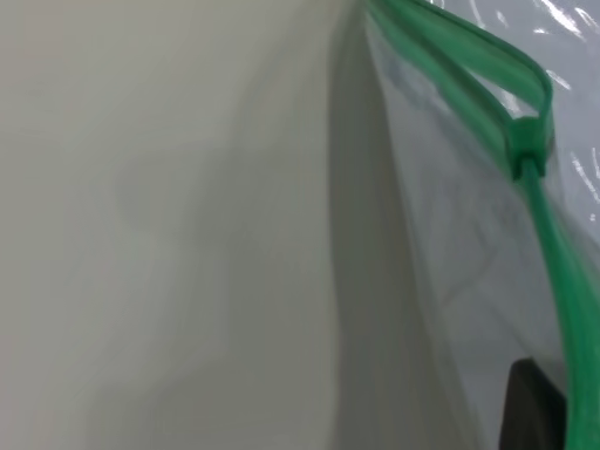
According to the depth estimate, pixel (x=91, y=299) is 22.7 cm from the camera.
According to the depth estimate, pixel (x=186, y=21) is 29.4 cm from the camera.
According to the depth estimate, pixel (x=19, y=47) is 27.5 cm from the camera.
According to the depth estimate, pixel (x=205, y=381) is 21.7 cm from the camera.
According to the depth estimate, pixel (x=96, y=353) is 21.8 cm from the camera.
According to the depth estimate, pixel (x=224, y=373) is 22.0 cm from the camera.
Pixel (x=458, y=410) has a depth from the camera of 22.4 cm.
